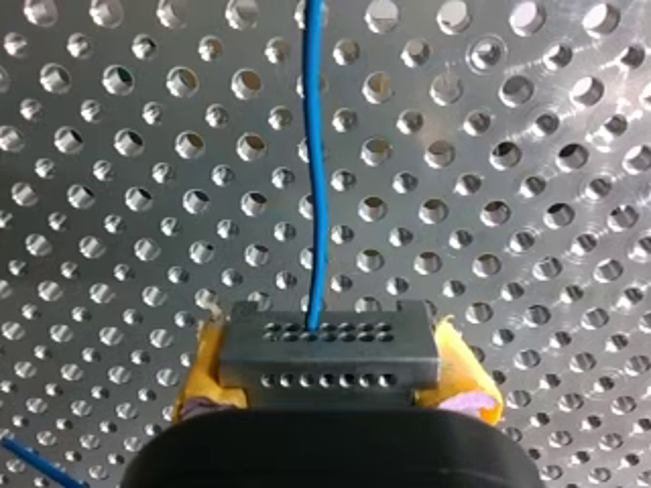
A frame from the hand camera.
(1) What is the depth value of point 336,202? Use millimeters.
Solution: 206
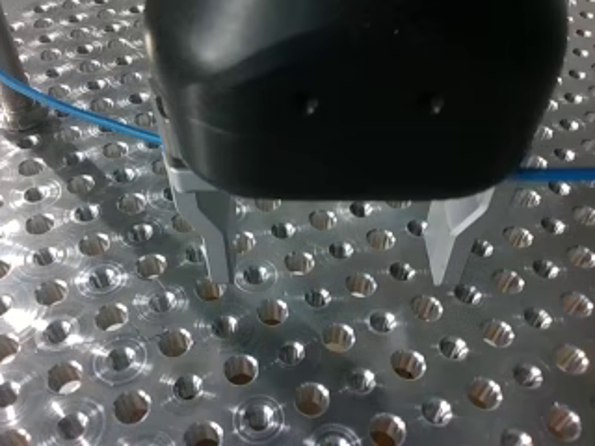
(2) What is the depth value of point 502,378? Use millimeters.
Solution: 150
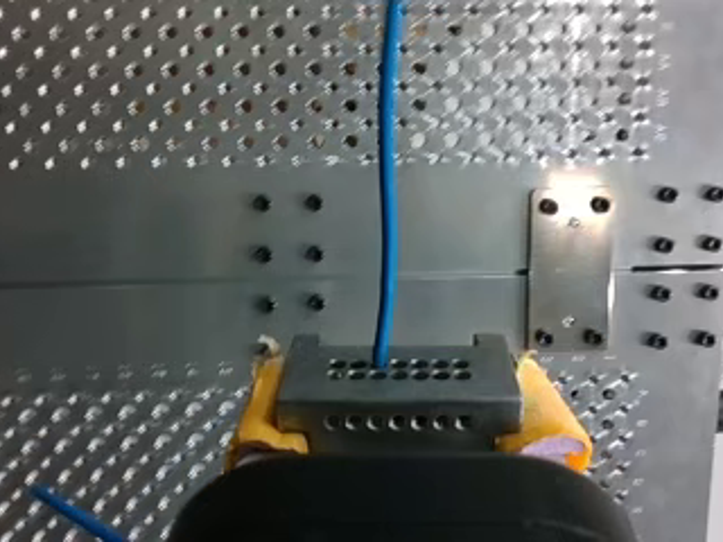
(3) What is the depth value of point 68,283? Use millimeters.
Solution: 411
